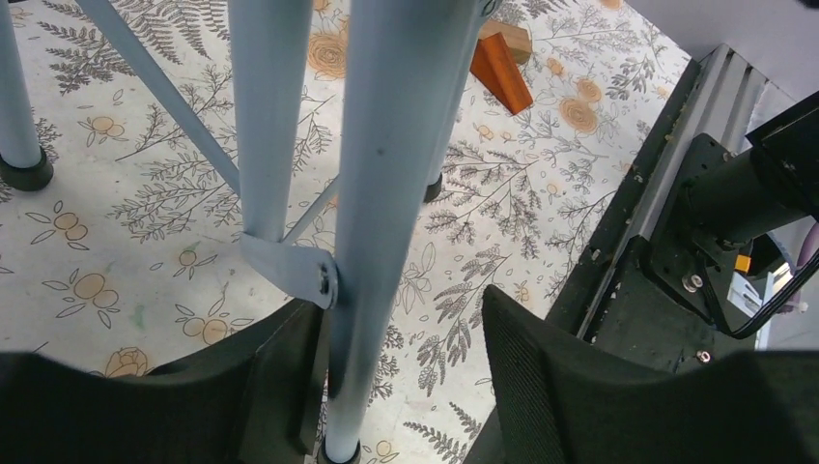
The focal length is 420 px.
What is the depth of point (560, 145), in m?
0.34
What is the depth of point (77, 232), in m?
0.20
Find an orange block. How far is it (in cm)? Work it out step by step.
Pixel: (493, 68)
Endpoints: (484, 83), (517, 67)
Size in pixels = √((517 − 484)² + (83 − 67)²) = 37 px
True size ≈ 3.1 cm
Depth = focal length × true size / size in pixels = 420 × 3.1 / 37 = 35.2 cm
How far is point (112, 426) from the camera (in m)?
0.05
